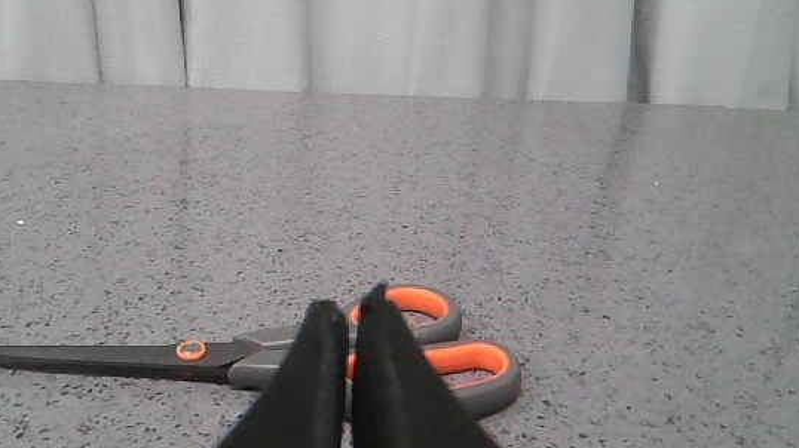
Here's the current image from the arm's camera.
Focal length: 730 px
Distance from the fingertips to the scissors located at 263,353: 16.0 centimeters.
